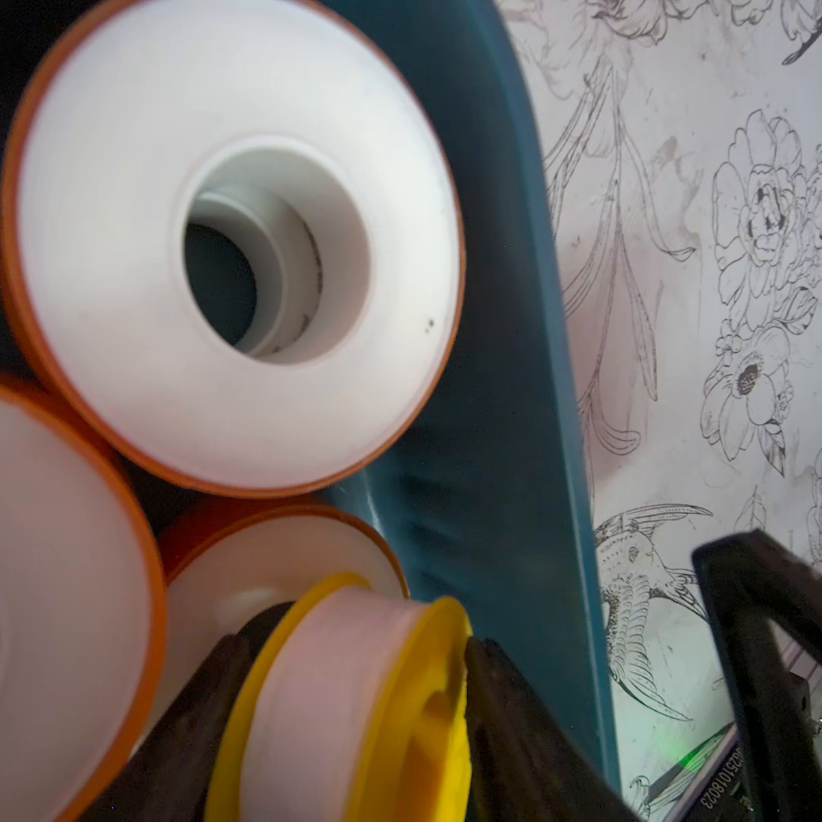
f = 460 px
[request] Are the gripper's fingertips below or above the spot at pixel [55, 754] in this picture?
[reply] The gripper's fingertips appear above the spot at pixel [55, 754] in the picture.
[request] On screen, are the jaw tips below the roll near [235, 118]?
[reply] Yes.
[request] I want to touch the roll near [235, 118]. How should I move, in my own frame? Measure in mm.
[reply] The move is 19 millimeters to the left, 92 millimeters up and 18 millimeters forward.
